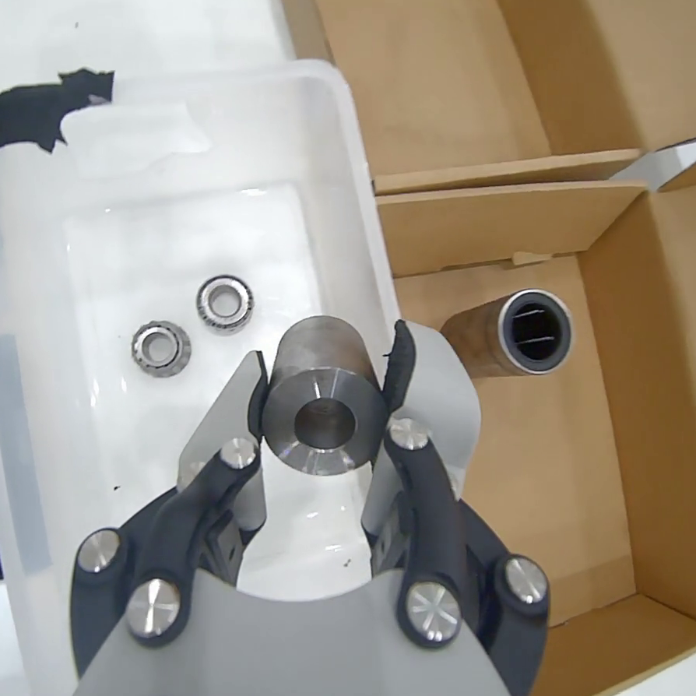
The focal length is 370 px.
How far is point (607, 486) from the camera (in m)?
0.28
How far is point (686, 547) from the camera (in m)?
0.23
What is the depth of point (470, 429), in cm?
9.1
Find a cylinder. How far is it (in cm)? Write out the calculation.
Location: (493, 347)
Opposite edges: (497, 299), (523, 374)
Size in the image = √((523 - 497)² + (374 - 299)²) = 79 px
True size ≈ 4.7 cm
Distance from the camera = focal length · true size / size in the image = 370 · 4.7 / 79 = 22.0 cm
